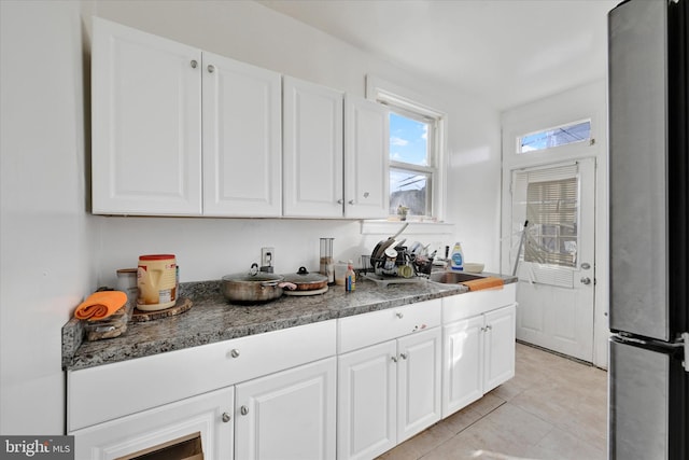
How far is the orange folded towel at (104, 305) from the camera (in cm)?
94.8
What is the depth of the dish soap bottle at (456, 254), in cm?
254.1
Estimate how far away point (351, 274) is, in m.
1.75
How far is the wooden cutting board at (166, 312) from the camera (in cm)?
122.7
